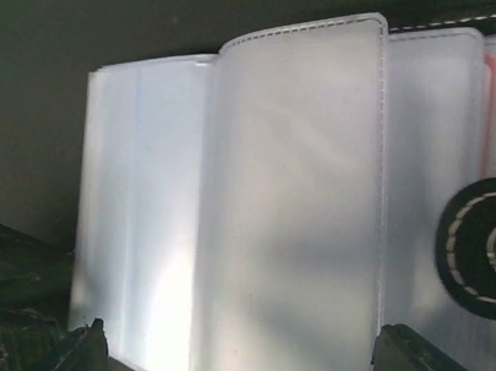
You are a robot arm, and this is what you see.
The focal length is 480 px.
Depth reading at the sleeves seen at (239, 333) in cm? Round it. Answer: 12 cm.
